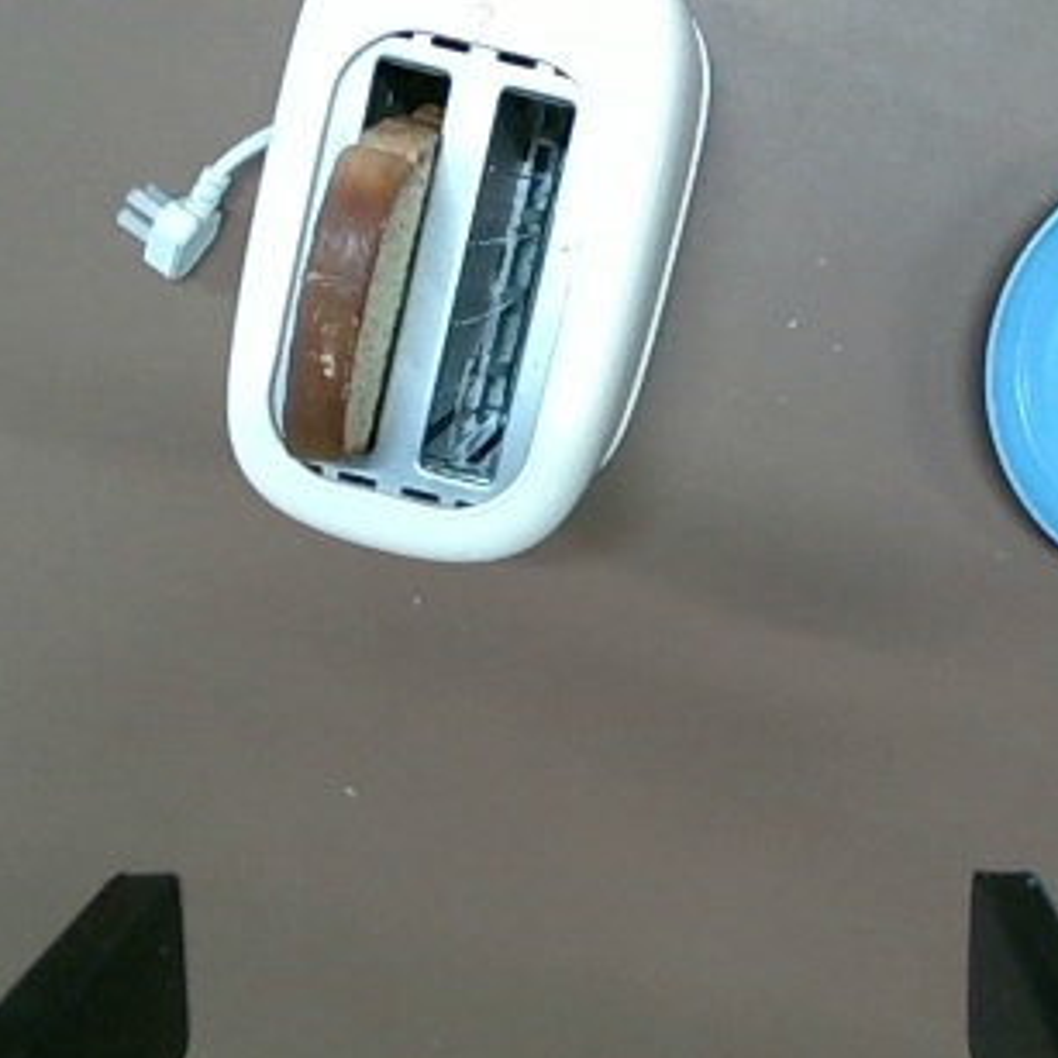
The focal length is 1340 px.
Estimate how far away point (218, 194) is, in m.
0.581
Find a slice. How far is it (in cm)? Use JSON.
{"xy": [384, 177], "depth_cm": 38.5}
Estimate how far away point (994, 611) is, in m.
0.608
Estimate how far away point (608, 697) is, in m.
0.623
